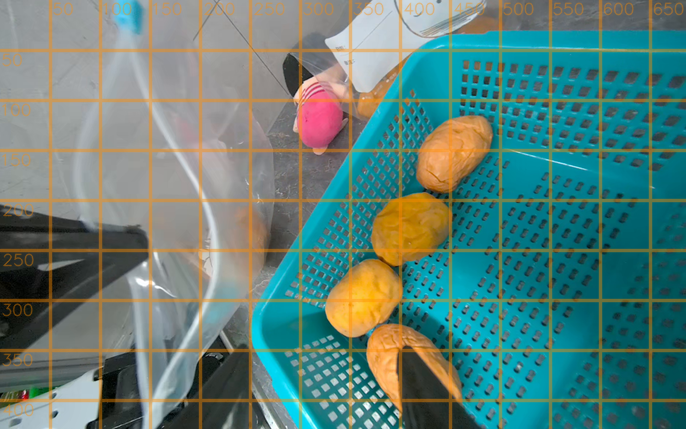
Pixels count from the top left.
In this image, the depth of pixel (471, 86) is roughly 258 millimeters.
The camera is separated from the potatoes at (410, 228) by 255 millimeters.
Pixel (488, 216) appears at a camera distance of 278 millimeters.
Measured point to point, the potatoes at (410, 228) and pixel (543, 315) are 133 millimeters apart.
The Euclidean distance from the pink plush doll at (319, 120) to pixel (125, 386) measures 396 millimeters.
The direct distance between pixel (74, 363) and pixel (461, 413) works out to 754 millimeters.
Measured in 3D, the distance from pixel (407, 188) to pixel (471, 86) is 118 millimeters.
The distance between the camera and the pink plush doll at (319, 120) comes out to 380 millimeters.
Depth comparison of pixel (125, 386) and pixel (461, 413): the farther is pixel (125, 386).
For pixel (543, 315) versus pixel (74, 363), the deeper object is pixel (74, 363).
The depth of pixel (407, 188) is 319 millimeters.
